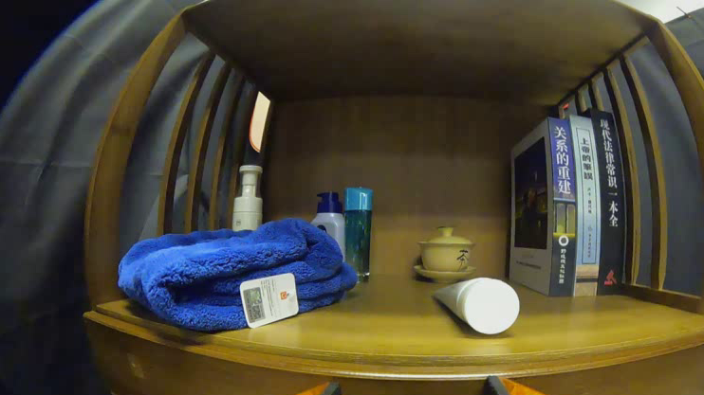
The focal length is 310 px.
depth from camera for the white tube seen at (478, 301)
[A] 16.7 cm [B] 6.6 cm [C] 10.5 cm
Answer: A
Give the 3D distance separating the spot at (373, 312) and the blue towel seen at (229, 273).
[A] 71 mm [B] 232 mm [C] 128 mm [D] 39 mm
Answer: C
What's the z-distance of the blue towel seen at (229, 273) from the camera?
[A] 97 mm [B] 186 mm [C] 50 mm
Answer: B
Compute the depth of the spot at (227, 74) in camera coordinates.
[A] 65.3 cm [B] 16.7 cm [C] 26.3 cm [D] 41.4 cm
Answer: D
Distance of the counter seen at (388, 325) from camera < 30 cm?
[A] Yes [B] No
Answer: A
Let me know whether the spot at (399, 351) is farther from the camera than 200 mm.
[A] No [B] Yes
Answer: A
